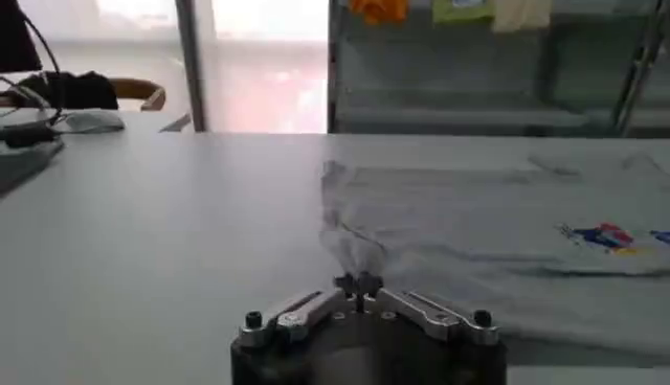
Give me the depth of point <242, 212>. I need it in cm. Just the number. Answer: 39.4
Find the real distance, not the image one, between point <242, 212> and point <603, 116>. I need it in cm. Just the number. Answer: 132.5
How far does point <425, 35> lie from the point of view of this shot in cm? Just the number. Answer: 144.4
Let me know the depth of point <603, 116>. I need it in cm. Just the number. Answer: 117.8
